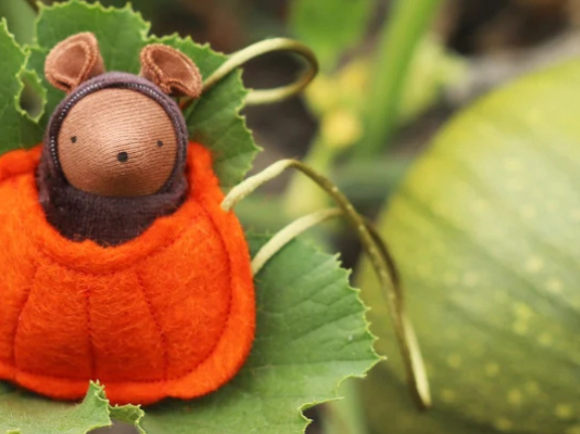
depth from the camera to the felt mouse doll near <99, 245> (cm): 42.8
